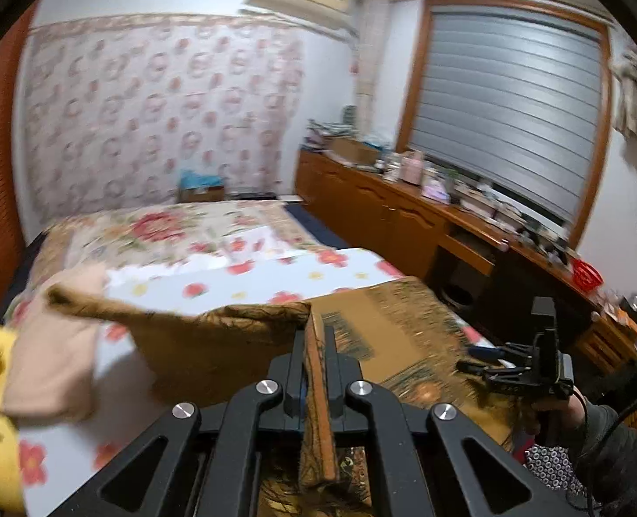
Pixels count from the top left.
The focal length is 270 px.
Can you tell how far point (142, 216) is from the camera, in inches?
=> 43.0 inches.
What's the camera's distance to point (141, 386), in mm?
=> 209 millimetres.
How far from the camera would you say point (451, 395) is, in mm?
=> 269 millimetres.
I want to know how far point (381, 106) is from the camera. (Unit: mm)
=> 1843 millimetres.
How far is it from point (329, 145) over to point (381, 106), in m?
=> 0.540 metres.
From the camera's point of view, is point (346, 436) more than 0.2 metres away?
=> No.
